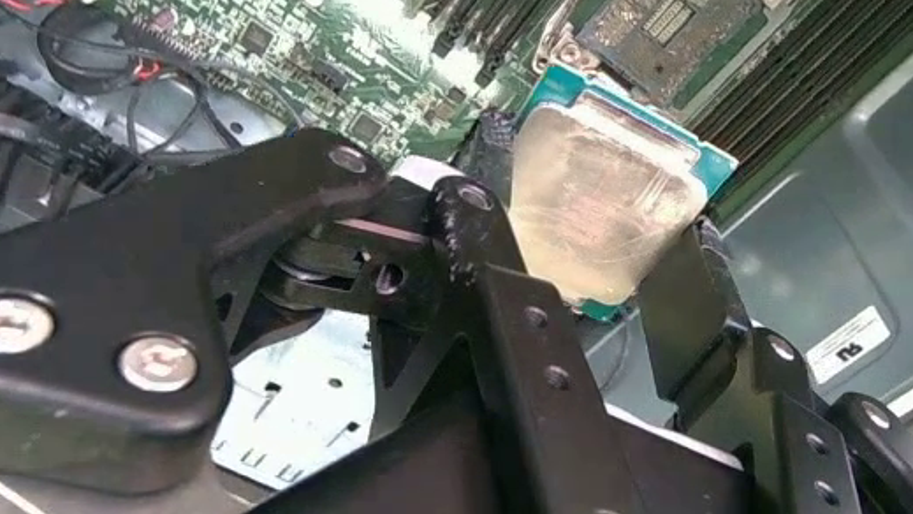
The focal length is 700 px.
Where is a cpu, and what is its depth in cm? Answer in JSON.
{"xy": [591, 189], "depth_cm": 13.8}
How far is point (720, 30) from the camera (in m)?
0.287
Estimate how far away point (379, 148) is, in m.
0.324
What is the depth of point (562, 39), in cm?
28.9
